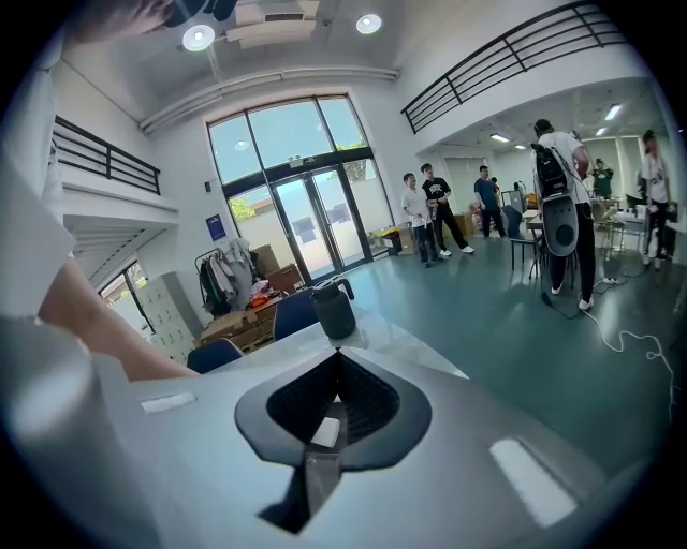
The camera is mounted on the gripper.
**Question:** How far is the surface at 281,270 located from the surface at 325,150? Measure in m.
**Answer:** 2.66 meters

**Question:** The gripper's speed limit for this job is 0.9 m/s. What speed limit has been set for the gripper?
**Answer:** The gripper's speed limit is 0.9 m/s.

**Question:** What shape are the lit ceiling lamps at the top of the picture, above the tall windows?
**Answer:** They are round.

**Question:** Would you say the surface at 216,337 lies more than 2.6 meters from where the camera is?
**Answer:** nope

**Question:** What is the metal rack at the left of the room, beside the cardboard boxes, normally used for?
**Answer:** Hanging clothes

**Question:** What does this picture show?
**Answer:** A fisheye view of a bright, high-ceilinged room with a green floor, where several people stand beyond a table with a dark jug on it.

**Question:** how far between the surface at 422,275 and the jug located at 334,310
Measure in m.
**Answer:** 2.20 meters

